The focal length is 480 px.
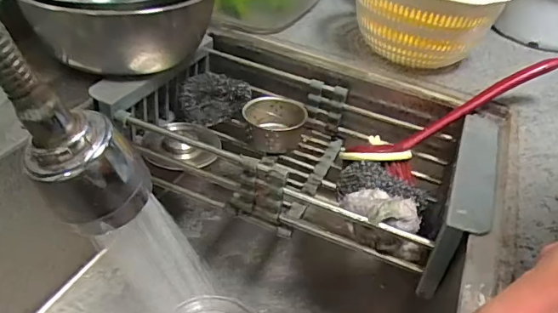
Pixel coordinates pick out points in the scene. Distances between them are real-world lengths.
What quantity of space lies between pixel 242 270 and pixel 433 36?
0.344 metres

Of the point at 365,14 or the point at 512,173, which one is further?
the point at 365,14

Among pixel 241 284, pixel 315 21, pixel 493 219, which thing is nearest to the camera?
pixel 493 219

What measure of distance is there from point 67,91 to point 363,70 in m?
0.329

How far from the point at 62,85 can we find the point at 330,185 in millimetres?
293

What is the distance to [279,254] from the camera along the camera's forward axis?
0.575m

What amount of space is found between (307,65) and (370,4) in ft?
0.333

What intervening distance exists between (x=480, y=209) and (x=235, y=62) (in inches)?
13.49

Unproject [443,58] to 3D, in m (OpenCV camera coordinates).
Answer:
(0.196, -0.117, 0.568)

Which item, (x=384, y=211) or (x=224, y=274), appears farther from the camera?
(x=224, y=274)

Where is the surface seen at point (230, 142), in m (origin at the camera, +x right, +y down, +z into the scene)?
(-0.057, -0.016, 0.560)

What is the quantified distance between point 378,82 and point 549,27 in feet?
1.004

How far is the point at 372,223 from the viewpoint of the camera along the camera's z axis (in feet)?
1.349

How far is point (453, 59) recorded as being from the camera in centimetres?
58.1

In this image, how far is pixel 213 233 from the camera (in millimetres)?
589

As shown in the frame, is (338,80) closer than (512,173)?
No

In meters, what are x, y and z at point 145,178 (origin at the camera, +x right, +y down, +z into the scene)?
(-0.067, 0.011, 0.242)

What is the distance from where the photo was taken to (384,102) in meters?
0.579

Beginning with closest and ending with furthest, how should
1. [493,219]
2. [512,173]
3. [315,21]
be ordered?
[493,219] → [512,173] → [315,21]

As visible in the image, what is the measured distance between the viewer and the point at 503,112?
533 millimetres

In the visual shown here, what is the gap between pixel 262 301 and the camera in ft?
1.705

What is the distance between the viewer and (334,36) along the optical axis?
648 mm

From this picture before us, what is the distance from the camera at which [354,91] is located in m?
0.579
